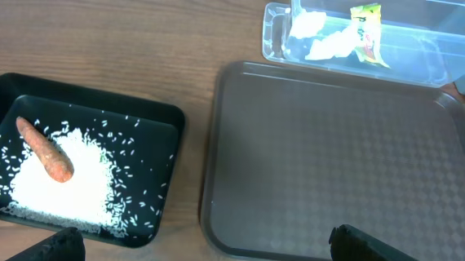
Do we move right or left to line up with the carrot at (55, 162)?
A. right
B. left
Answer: B
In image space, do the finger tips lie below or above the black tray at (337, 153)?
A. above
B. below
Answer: B
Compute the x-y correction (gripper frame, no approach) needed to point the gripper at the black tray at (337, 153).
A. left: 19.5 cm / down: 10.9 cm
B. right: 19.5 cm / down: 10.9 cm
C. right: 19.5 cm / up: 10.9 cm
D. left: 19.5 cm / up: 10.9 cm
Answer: B
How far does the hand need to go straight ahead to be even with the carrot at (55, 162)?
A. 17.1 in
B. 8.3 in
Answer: B
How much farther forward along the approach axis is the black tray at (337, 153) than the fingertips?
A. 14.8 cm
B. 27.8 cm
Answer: B
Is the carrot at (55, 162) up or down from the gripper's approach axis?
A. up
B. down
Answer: B
